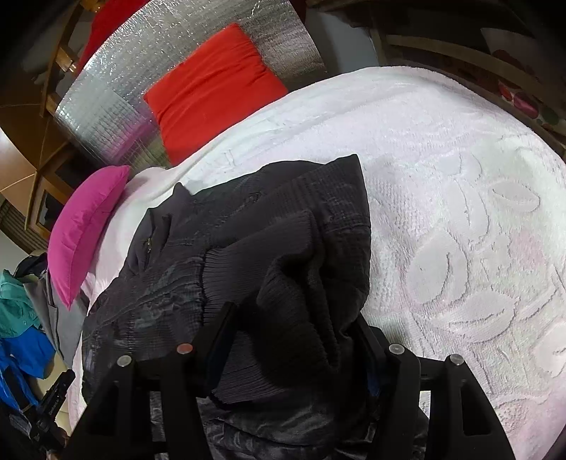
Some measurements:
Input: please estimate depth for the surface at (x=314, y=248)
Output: 11 centimeters.
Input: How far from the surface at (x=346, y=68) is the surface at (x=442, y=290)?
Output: 87 centimeters.
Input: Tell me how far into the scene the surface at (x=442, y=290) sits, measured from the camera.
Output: 11 centimeters.
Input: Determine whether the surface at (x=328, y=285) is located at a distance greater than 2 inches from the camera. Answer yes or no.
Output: Yes.
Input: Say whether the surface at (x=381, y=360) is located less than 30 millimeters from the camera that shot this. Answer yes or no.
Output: No.
